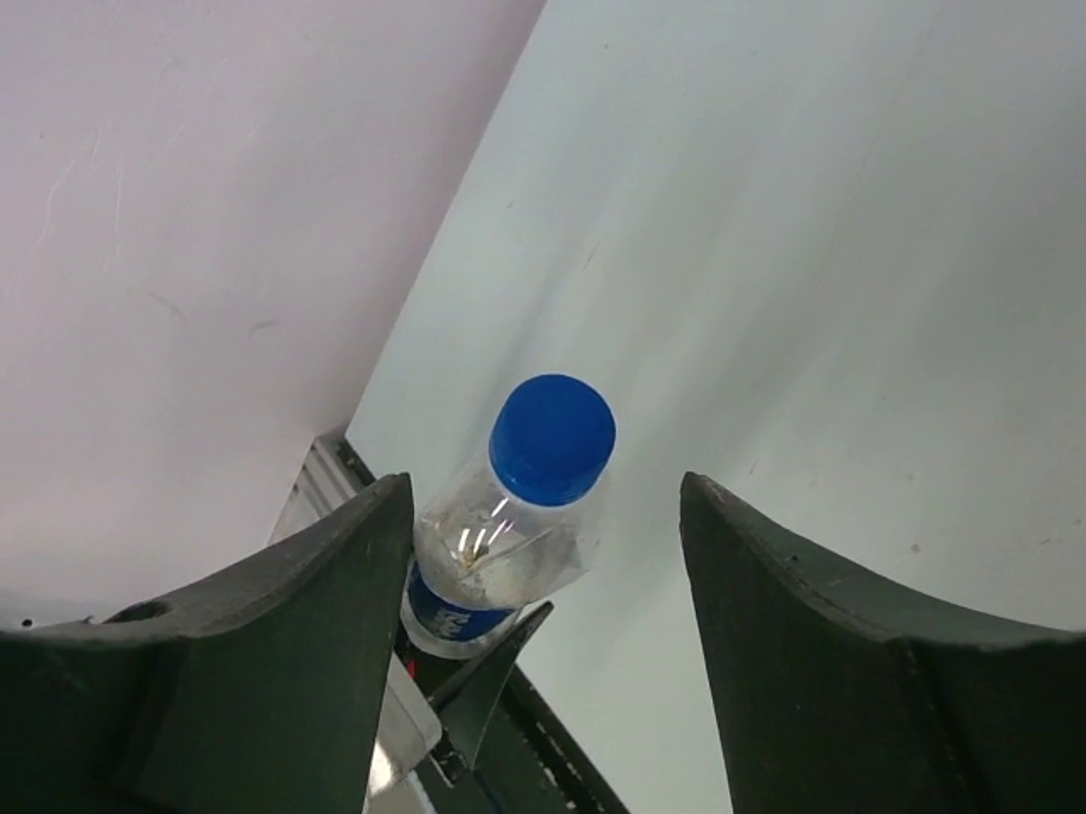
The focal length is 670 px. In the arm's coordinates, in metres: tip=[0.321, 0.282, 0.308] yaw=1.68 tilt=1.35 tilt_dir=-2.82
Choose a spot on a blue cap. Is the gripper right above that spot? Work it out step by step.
Blue cap: pixel (552, 440)
Going straight down, the gripper lands at: (568, 492)
Gap right in the image ≈ -0.004 m
Gap up in the image ≈ 0.013 m
Image right, in the arm's axes = (cos(yaw), sin(yaw)) = (cos(1.68), sin(1.68)) = (-0.109, 0.994)
Image up, in the arm's axes = (-sin(yaw), cos(yaw)) = (-0.994, -0.109)
Move = gap right × image right + gap up × image up = -0.004 × (-0.109, 0.994) + 0.013 × (-0.994, -0.109) = (-0.012, -0.005) m
Target = tip + move = (0.321, 0.282) + (-0.012, -0.005) = (0.309, 0.277) m
Length of the move = √((-0.012)² + (-0.005)²) = 0.013 m
Lined up (within 0.02 m)? 0.013 < 0.02, so yes
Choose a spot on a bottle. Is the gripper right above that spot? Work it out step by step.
Bottle: pixel (506, 535)
Going straight down, the gripper lands at: (568, 492)
Gap right in the image ≈ -0.047 m
Gap up in the image ≈ 0.000 m
Image right, in the arm's axes = (cos(yaw), sin(yaw)) = (cos(1.68), sin(1.68)) = (-0.109, 0.994)
Image up, in the arm's axes = (-sin(yaw), cos(yaw)) = (-0.994, -0.109)
Move = gap right × image right + gap up × image up = -0.047 × (-0.109, 0.994) + 0.000 × (-0.994, -0.109) = (0.005, -0.047) m
Target = tip + move = (0.321, 0.282) + (0.005, -0.047) = (0.326, 0.235) m
Length of the move = √(0.005² + (-0.047)²) = 0.047 m
Lined up (within 0.02 m)? 0.047 ≥ 0.02, so no
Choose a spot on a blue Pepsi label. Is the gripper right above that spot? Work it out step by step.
Blue Pepsi label: pixel (453, 623)
Going straight down, the gripper lands at: (568, 492)
Gap right in the image ≈ -0.121 m
Gap up in the image ≈ -0.020 m
Image right, in the arm's axes = (cos(yaw), sin(yaw)) = (cos(1.68), sin(1.68)) = (-0.109, 0.994)
Image up, in the arm's axes = (-sin(yaw), cos(yaw)) = (-0.994, -0.109)
Move = gap right × image right + gap up × image up = -0.121 × (-0.109, 0.994) + (-0.020) × (-0.994, -0.109) = (0.033, -0.118) m
Target = tip + move = (0.321, 0.282) + (0.033, -0.118) = (0.354, 0.164) m
Length of the move = √(0.033² + (-0.118)²) = 0.123 m
Lined up (within 0.02 m)? 0.123 ≥ 0.02, so no
